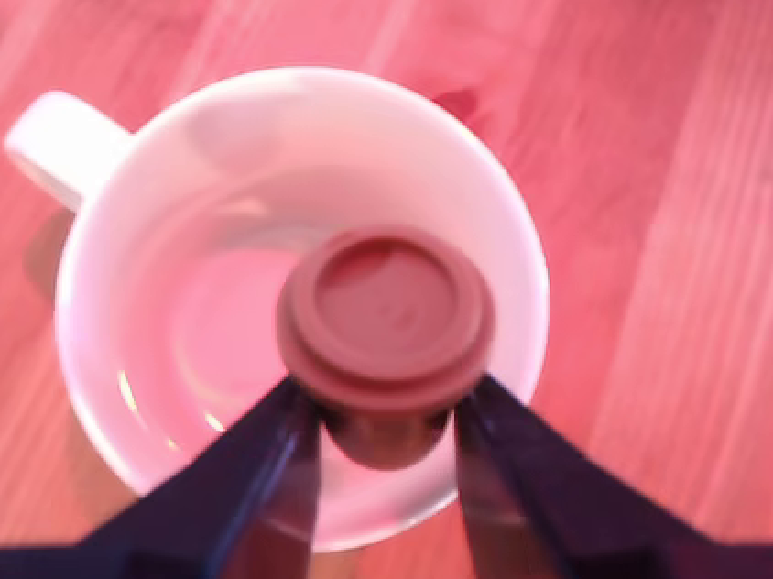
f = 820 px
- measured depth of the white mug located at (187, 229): 18.0cm
